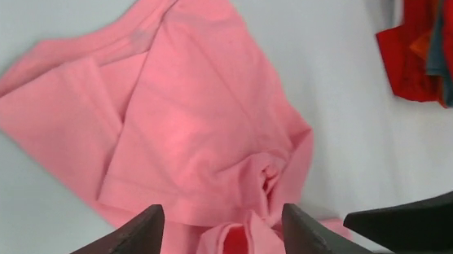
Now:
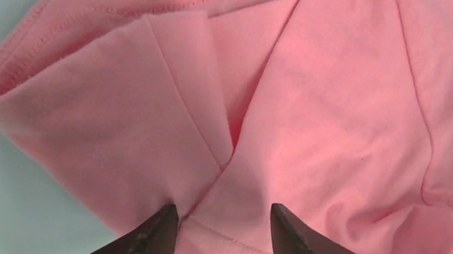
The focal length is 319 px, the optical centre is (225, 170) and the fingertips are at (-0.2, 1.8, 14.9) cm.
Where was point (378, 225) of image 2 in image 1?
[228, 169]
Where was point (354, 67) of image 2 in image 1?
[188, 83]
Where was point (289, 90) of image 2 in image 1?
[152, 97]
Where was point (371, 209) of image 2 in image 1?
[224, 162]
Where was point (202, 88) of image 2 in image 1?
[101, 97]
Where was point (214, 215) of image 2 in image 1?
[121, 169]
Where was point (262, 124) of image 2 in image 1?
[139, 114]
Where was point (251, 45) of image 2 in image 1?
[126, 77]
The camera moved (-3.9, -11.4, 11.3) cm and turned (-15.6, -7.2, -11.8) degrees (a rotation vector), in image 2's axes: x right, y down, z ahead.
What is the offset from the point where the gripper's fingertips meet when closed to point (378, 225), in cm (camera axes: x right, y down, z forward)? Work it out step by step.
Same point in image 1: (228, 169)
Lens distortion: small
Without the rotation = (228, 169) rotated by (15.6, 7.2, 11.8) degrees = (279, 85)
Shift in y = 85 - 225 = -140 px
Pixels from centre = 85 - 170 = -85 px
Depth = (focal length * move down - pixels from centre * move ahead) / shift = (319 * (-11.4) - (-85) * 11.3) / (-140) = (-3636.6 - (-960.5)) / (-140) = -2676.1 / (-140) = 19.1 cm
Right of the camera ~ 9.3 cm
Down from the camera ~ 3.4 cm
From the fingertips = (right, down, depth) - fingertips = (9.3, 3.4, 19.1) - (-0.2, 1.8, 14.9) = (9.5, 1.6, 4.2) cm
Is that point where the fingertips would close? no
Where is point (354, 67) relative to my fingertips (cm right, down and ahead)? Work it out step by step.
Same point in image 1: (188, 83)
Lens distortion: small
Without the rotation = (188, 83) rotated by (15.6, 7.2, 11.8) degrees = (257, -22)
Shift in x = 257 - 354 = -97 px
Pixels from centre = 257 - 225 = 32 px
Depth = (focal length * move right - pixels from centre * move ahead) / shift = (319 * (-3.9) - 32 * 11.3) / (-97) = (-1244.1 - 361.6) / (-97) = -1605.7 / (-97) = 16.6 cm
Right of the camera = (x - centre x) * depth / focal length = (354 - 225) * 16.6 / 319 = 6.7 cm
Down from the camera = (y - centre y) * depth / focal length = (67 - 170) * 16.6 / 319 = -5.4 cm
From the fingertips = (right, down, depth) - fingertips = (6.7, -5.4, 16.6) - (-0.2, 1.8, 14.9) = (6.9, -7.2, 1.7) cm
Is that point where the fingertips would close? no
